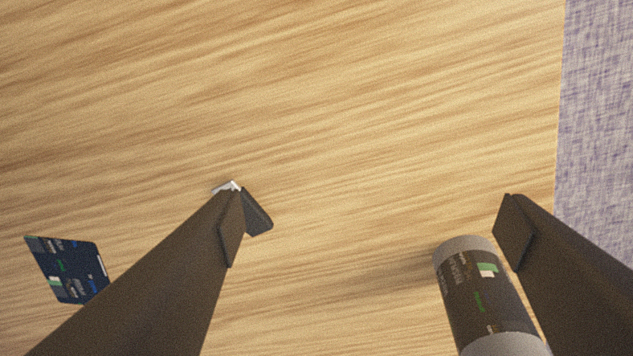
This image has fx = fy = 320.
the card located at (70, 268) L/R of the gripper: left
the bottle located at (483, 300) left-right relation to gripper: right
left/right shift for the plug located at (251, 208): left by 0.073 m
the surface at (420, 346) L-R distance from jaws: right by 0.070 m
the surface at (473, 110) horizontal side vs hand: right
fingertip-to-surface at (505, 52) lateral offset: right by 0.077 m
